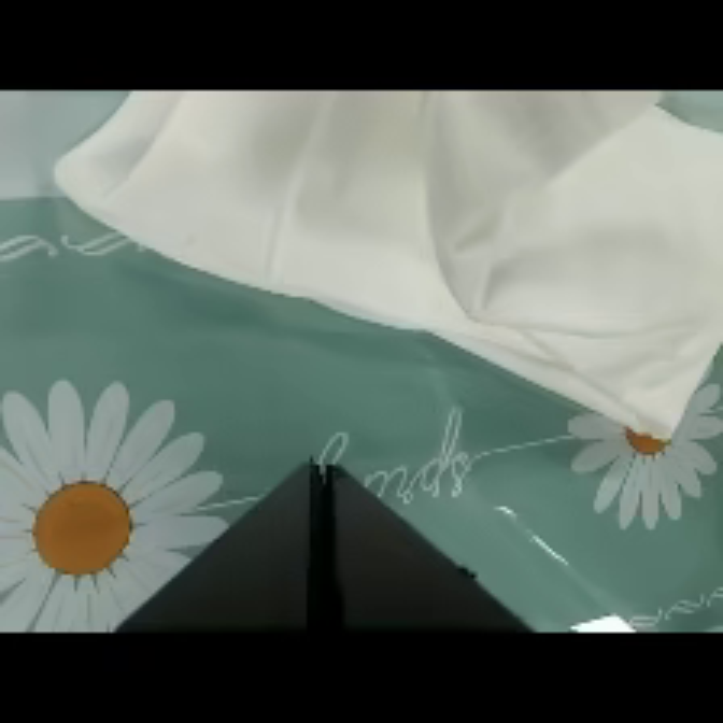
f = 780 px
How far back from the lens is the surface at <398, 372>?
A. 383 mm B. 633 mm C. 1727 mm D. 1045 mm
A

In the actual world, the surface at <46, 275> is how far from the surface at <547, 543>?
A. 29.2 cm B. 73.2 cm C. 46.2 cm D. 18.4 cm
A

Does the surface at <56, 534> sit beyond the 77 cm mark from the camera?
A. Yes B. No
B

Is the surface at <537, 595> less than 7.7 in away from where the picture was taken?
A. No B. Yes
A

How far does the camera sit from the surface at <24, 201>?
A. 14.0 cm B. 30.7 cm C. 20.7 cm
B

